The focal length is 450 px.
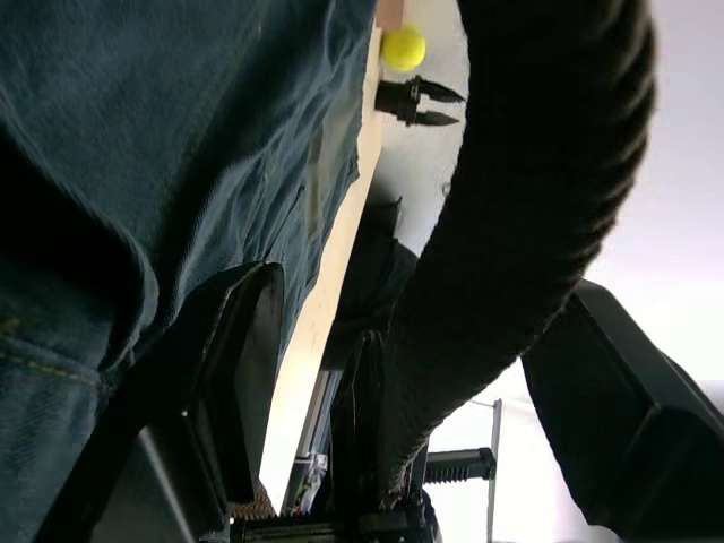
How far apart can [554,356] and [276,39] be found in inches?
7.66

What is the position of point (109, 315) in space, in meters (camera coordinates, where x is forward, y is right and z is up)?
(0.116, -0.065, -0.012)

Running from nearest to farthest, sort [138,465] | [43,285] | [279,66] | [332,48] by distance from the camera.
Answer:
1. [138,465]
2. [43,285]
3. [279,66]
4. [332,48]

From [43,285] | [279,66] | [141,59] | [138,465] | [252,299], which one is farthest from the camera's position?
[279,66]

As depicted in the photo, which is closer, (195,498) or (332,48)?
(195,498)

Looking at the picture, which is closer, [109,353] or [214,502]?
[214,502]

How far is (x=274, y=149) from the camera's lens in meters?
0.197

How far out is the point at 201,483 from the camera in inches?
2.39

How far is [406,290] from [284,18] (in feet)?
0.645

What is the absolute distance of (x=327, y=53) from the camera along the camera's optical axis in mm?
266

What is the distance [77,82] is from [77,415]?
0.259 feet

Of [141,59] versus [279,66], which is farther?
[279,66]

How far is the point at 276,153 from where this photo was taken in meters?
0.204

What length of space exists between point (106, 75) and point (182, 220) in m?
0.045

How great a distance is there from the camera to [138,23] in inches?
4.59

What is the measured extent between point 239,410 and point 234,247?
132 mm

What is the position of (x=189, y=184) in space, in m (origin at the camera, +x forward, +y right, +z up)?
(0.147, -0.056, 0.028)

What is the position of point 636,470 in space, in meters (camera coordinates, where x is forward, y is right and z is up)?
(0.061, 0.038, -0.027)

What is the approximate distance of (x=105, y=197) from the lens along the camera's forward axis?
0.120 meters

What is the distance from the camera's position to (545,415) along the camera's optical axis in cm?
8.0

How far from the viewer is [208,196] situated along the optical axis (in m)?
0.145

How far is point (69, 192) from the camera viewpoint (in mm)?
95
